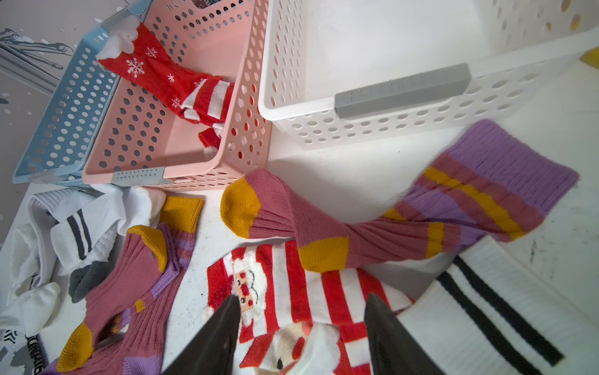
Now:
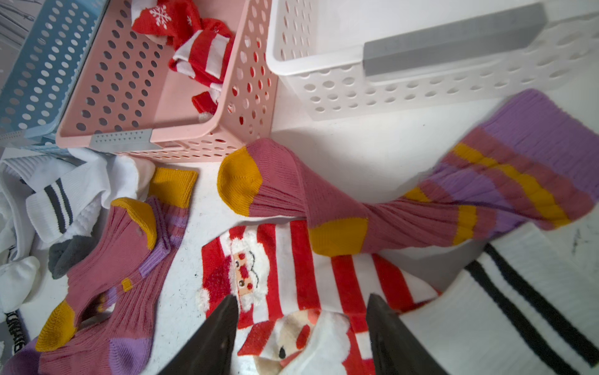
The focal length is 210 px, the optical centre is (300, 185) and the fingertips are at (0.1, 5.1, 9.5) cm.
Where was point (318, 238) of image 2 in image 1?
[307, 256]
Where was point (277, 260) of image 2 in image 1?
[273, 277]
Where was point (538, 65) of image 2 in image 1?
[484, 102]
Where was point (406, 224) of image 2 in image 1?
[383, 241]
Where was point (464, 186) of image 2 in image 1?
[432, 205]
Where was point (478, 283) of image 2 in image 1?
[448, 292]
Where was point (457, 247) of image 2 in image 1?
[431, 260]
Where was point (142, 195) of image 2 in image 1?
[154, 222]
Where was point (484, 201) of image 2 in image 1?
[452, 218]
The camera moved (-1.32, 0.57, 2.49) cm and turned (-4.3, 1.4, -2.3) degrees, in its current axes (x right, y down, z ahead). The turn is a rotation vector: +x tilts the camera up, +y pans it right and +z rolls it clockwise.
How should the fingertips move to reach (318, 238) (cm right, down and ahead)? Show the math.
Match in image 1: (307, 256)
Lens distortion: small
With the camera's turn undone = (307, 256) rotated by (4.3, -1.4, 2.3) degrees = (299, 239)
Shift in x = 299 - 318 = -19 px
Pixels from centre = 299 - 300 = -1 px
Depth = (focal length * move right - pixels from centre * move ahead) / shift = (210 * (-1.32) - (-1) * 2.49) / (-19) = (-277.2 - (-2.49)) / (-19) = -274.71 / (-19) = 14.5 cm
Right of the camera: about 1.3 cm
Down from the camera: about 3.4 cm
Offset = (right, down, depth) - fingertips = (1.3, 3.4, 14.5) - (0.1, 5.1, 9.5) = (1.2, -1.7, 5.0) cm
Would the fingertips close on that exact spot? no
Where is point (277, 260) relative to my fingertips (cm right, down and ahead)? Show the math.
Match in image 1: (273, 277)
Lens distortion: small, but non-square pixels can throw off triangulation
Estimated depth: about 17.2 cm
Right of the camera: about -1.9 cm
Down from the camera: about 5.7 cm
Offset = (right, down, depth) - fingertips = (-1.9, 5.7, 17.2) - (0.1, 5.1, 9.5) = (-2.0, 0.6, 7.7) cm
Would the fingertips close on that exact spot? no
